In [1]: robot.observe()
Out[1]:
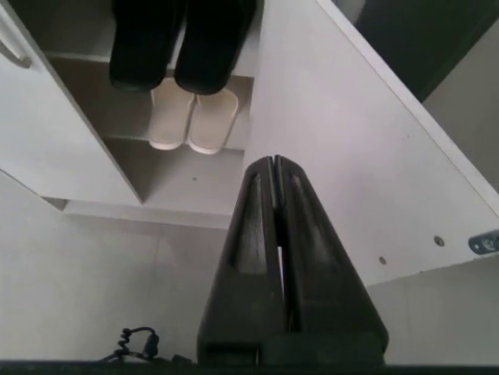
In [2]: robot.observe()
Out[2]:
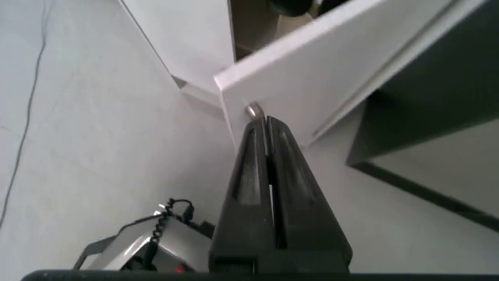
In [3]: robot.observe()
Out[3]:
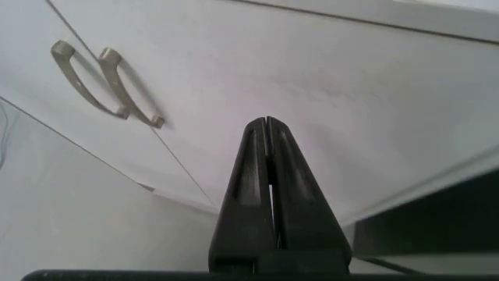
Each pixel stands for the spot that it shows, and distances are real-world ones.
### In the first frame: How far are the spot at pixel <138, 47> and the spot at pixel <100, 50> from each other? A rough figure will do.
Roughly 0.06 m.

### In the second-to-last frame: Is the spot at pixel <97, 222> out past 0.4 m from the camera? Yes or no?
yes

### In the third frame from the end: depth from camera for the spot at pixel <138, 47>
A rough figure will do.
0.47 m from the camera.

